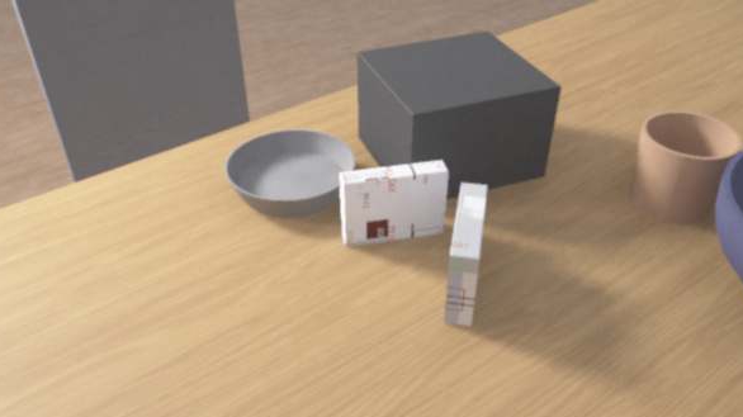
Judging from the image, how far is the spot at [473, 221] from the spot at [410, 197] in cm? 8.0 cm.
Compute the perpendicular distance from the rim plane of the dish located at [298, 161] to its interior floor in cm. 2.1 cm.
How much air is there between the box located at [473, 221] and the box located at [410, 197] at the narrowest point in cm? 2.1 cm.
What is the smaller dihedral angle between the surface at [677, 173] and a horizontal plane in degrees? 86 deg.
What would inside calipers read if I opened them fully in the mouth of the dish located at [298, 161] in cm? 11.9 cm.
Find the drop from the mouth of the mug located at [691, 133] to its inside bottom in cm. 6.7 cm.
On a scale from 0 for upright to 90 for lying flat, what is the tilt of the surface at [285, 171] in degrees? 90 deg.
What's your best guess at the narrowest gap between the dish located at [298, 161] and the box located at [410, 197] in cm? 2.9 cm.
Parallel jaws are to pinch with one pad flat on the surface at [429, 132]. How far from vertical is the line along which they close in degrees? 90 deg.
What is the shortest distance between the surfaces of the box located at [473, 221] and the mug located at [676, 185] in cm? 16.0 cm.
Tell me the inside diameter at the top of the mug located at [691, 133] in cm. 7.6 cm.
